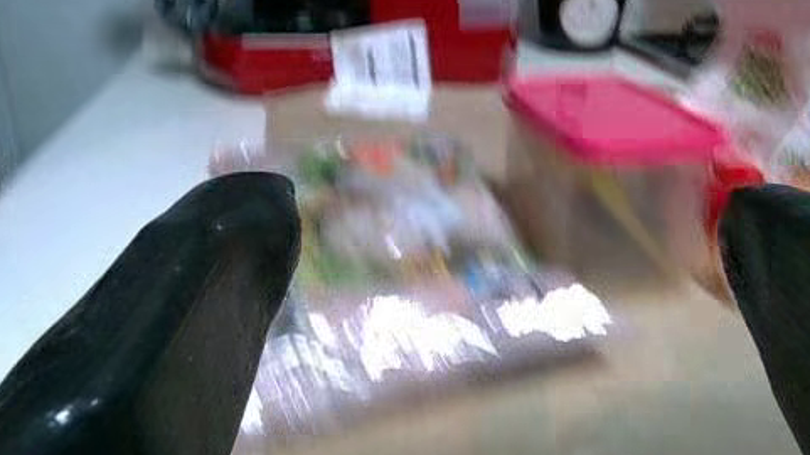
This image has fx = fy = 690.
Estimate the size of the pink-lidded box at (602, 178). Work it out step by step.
Real span ≈ 8.3 cm
Opposite edges: (507, 174), (710, 184)
Span in pixels = √((710 − 507)² + (184 − 174)²) = 203 px
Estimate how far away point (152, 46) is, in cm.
62.9
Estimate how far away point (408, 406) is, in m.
0.199
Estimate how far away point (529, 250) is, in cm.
26.9
